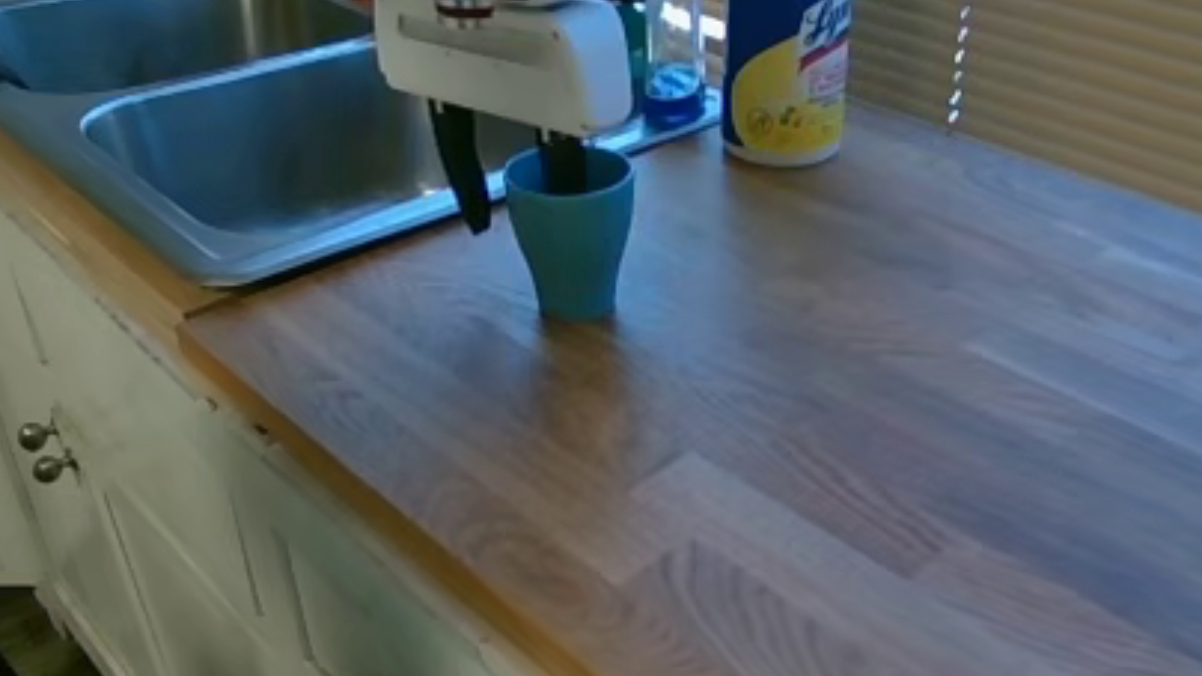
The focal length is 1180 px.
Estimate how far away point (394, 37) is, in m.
0.766
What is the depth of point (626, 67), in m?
0.684
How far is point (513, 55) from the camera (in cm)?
69.9
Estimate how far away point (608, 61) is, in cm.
67.3
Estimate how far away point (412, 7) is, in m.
0.741
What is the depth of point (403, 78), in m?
0.778
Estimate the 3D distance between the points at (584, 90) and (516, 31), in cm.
6.1
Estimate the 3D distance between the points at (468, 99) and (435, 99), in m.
0.044
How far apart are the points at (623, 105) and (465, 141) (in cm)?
14.8
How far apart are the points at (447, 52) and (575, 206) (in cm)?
12.4
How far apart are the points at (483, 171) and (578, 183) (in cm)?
9.7
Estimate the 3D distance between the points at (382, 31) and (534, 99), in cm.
14.2
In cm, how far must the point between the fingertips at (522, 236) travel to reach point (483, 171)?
5.4
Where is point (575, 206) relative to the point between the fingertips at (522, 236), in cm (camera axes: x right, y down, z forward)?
4.1, -1.5, -4.5
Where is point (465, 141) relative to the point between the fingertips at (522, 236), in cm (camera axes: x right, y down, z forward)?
-3.6, -6.3, -0.9
